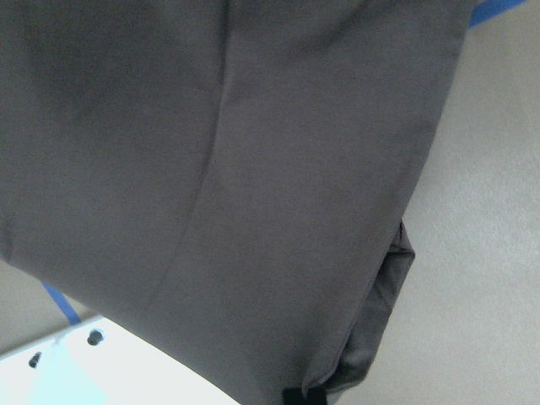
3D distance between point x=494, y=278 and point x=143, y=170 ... 23.7 centimetres
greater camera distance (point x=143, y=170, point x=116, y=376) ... point x=116, y=376
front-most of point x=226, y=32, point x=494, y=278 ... point x=226, y=32
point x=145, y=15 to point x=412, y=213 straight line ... 20.3 centimetres
